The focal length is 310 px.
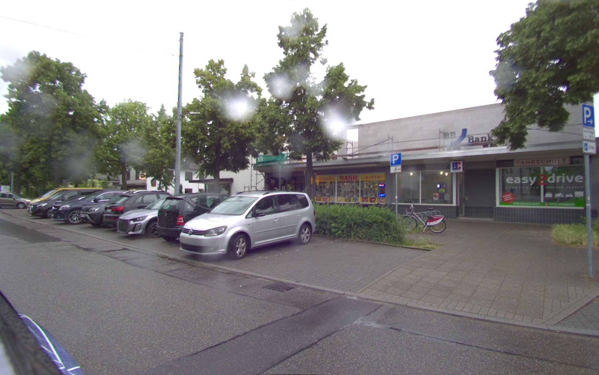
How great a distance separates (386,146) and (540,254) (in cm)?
1371

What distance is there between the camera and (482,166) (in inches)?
690

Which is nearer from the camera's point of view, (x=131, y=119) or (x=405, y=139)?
(x=405, y=139)

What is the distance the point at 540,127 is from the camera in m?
15.0

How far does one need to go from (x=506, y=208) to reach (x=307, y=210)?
1302cm

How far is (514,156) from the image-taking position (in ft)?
52.7

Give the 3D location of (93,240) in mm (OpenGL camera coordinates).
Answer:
(-7147, -1849, -11051)

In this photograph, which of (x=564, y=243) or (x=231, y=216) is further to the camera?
(x=564, y=243)

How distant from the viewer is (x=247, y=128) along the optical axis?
22.0 meters

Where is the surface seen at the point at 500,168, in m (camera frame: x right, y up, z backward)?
(11.32, 0.97, -17.10)

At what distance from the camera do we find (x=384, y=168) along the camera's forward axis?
69.8ft

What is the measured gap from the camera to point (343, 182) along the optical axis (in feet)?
77.1

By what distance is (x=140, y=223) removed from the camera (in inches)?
423

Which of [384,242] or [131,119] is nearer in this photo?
[384,242]

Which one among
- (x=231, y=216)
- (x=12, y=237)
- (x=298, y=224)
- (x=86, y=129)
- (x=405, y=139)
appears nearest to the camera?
(x=231, y=216)

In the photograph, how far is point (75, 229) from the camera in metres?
14.3

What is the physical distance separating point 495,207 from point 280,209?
14.1 meters

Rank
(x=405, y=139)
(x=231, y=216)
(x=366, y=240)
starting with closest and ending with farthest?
(x=231, y=216)
(x=366, y=240)
(x=405, y=139)

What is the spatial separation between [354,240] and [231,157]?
16.8 metres

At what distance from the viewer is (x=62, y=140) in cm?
2609

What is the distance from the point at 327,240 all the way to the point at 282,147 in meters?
9.63

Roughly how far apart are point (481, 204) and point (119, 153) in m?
33.3

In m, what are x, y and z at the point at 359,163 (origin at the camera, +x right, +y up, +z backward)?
(4.41, 1.49, -21.12)
